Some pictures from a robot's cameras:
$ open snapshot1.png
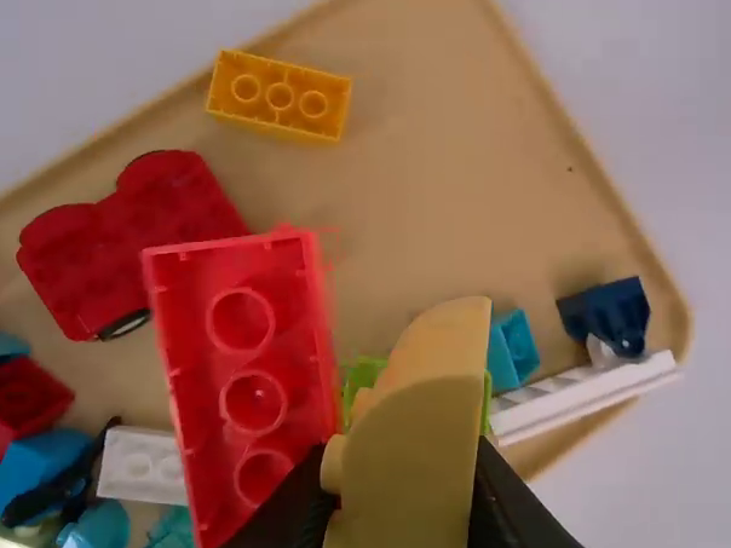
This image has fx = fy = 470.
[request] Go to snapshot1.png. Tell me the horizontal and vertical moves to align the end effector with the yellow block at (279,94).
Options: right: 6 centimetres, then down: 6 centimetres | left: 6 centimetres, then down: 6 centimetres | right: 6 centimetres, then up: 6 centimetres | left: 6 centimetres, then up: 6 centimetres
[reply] left: 6 centimetres, then up: 6 centimetres
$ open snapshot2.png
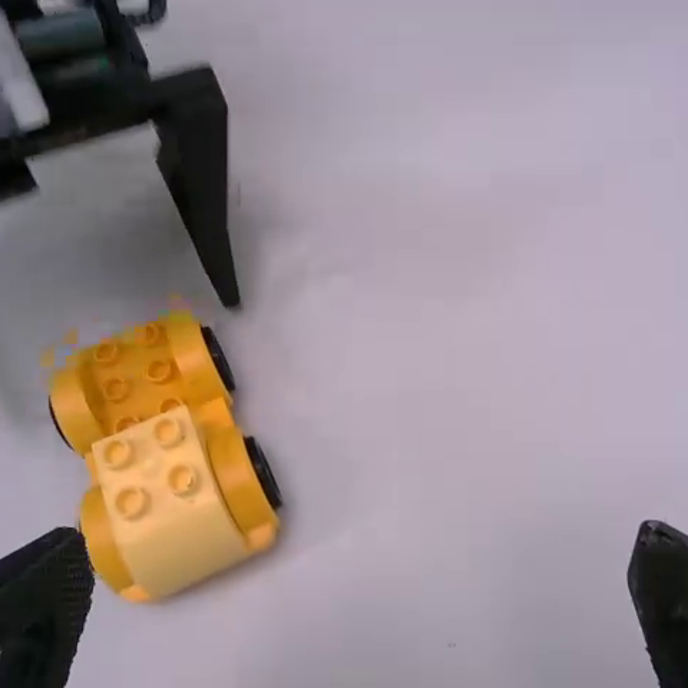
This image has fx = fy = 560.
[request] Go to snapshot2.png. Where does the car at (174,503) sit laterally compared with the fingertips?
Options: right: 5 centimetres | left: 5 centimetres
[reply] left: 5 centimetres
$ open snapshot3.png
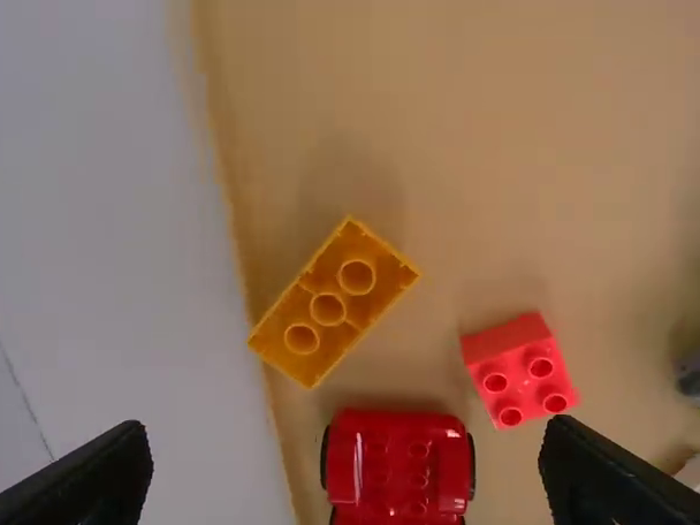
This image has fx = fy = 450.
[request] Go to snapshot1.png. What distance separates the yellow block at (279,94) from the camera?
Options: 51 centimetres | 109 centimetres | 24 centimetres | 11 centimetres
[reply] 24 centimetres
